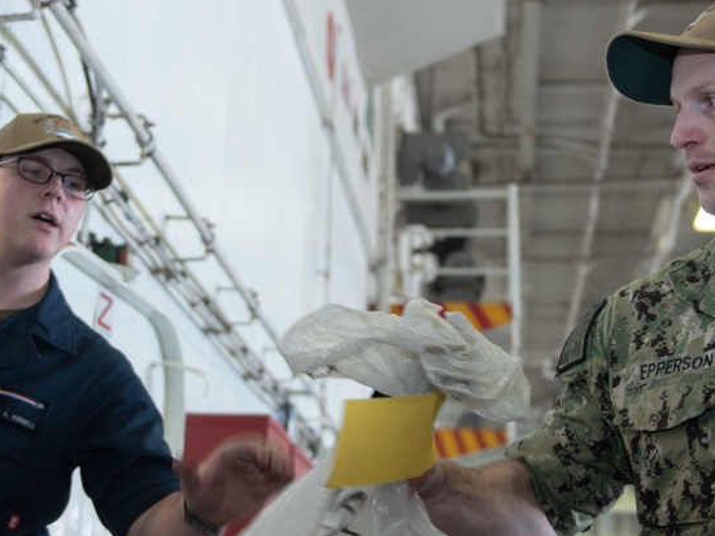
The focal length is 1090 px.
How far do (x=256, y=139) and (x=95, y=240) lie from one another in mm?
1415

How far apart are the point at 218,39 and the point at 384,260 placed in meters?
4.75

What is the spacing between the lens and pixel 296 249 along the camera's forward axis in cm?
461

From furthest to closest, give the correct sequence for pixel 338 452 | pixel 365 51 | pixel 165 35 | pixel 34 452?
pixel 365 51 → pixel 165 35 → pixel 34 452 → pixel 338 452

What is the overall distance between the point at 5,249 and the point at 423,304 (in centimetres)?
63

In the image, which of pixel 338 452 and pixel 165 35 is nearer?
pixel 338 452

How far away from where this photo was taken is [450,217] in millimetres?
8855

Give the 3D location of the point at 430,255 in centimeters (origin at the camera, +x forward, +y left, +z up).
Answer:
(1038, -70, 12)

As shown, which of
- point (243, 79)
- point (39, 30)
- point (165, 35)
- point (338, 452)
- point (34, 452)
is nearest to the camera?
point (338, 452)

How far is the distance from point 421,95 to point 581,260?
3724 mm

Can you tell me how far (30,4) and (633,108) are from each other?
9057 mm

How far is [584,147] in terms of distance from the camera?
1099 centimetres

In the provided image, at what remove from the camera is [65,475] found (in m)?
1.56

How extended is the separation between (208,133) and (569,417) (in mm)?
1779

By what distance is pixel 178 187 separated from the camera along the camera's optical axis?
2.51 meters

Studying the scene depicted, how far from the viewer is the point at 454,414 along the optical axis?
9.61 metres

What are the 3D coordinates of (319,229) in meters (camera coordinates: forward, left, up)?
(5.23, 0.18, 0.19)

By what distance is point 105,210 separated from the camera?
2.37 meters

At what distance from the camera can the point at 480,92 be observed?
1050 cm

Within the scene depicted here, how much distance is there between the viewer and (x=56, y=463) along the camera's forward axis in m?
1.55

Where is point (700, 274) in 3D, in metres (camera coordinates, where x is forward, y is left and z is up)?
(1.55, -0.50, -0.01)

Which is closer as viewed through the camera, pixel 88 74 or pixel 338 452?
pixel 338 452
